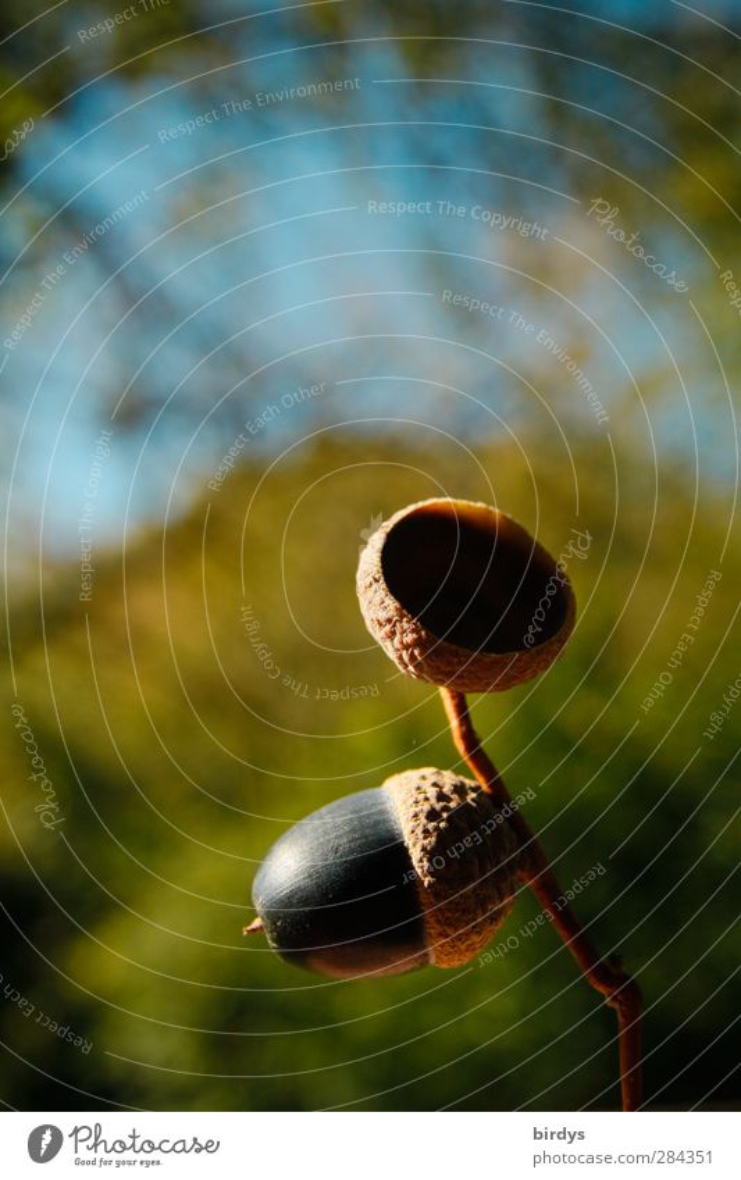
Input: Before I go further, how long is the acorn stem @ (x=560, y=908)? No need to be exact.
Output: 4 cm.
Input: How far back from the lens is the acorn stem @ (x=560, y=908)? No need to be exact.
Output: 14 cm.
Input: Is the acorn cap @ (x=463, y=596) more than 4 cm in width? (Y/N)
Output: N.
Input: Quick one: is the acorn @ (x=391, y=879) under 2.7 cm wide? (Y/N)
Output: Y.
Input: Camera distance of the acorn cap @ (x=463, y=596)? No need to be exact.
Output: 15 cm.
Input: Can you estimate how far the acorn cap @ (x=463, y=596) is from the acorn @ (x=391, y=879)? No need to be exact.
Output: 3 cm.
